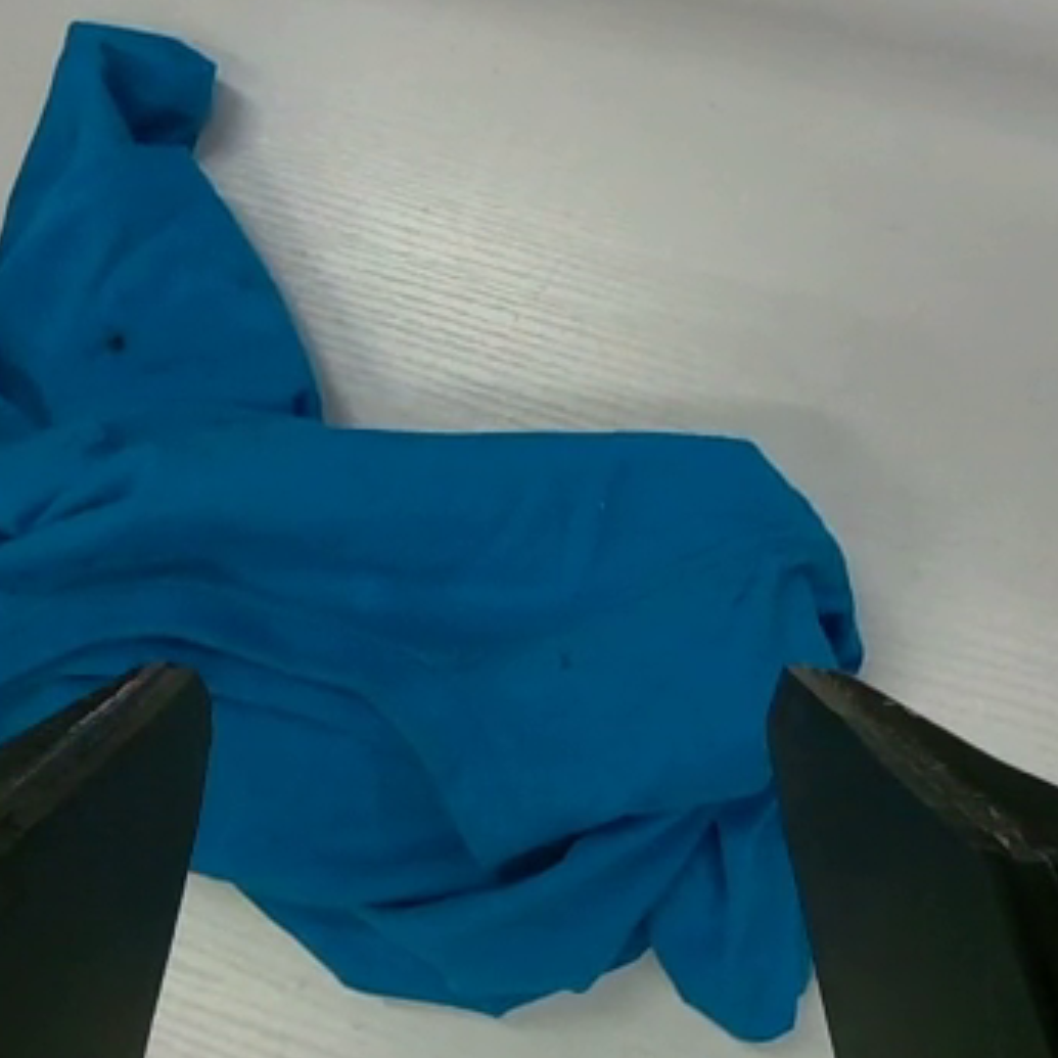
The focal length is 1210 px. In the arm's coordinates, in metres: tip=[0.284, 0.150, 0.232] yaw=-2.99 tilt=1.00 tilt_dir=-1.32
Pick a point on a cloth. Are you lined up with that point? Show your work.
Cloth: pixel (489, 657)
Spot straight below the gripper: (596, 689)
Error right in the picture: about -0.028 m
Error up in the picture: about 0.008 m
Picture right, in the arm's axes = (cos(yaw), sin(yaw)) = (cos(-2.99), sin(-2.99)) = (-0.989, -0.151)
Picture up, in the arm's axes = (-sin(yaw), cos(yaw)) = (0.151, -0.989)
Move = error right * picture right + error up * picture up = -0.028 * (-0.989, -0.151) + 0.008 * (0.151, -0.989) = (0.029, -0.004) m
Target = tip + move = (0.284, 0.150) + (0.029, -0.004) = (0.313, 0.146) m
Length of the move = sqrt(0.029^2 + (-0.004)^2) = 0.029 m
Lined up (within 0.02 m)? 0.029 >= 0.02, so no
